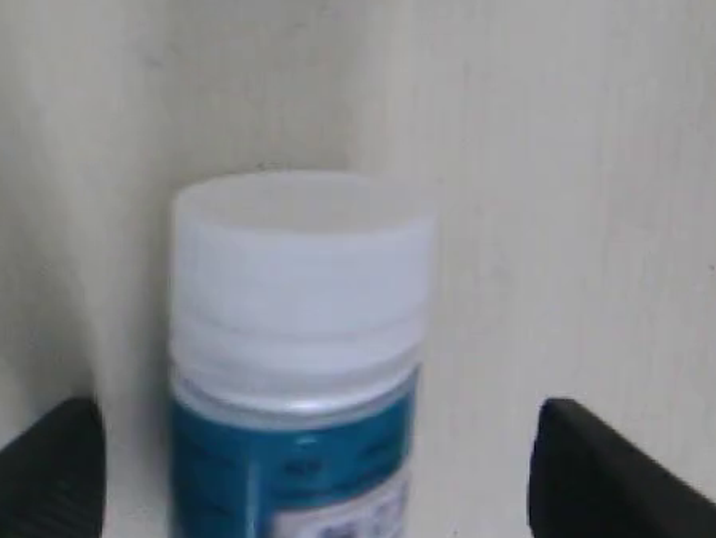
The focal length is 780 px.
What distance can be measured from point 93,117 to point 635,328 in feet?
0.374

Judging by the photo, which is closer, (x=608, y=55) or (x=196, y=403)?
(x=196, y=403)

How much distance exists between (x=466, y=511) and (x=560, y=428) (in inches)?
2.16

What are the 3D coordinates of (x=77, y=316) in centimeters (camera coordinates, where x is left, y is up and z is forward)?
(4.0, -0.7, 11.2)

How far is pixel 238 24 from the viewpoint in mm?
110

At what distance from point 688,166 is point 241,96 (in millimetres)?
93

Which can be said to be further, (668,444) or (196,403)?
(668,444)

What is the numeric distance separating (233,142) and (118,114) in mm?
17

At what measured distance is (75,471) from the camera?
105mm

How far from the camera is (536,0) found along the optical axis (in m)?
0.131

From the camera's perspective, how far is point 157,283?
0.116m

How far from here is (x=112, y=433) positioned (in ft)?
0.394

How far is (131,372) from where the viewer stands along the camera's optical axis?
0.118m

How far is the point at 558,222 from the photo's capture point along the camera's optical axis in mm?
147

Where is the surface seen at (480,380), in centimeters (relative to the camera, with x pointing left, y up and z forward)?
(-2.3, -2.1, 14.9)

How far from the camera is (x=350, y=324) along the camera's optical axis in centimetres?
10.0

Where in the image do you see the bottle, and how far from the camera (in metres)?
(298,404), 0.099 metres
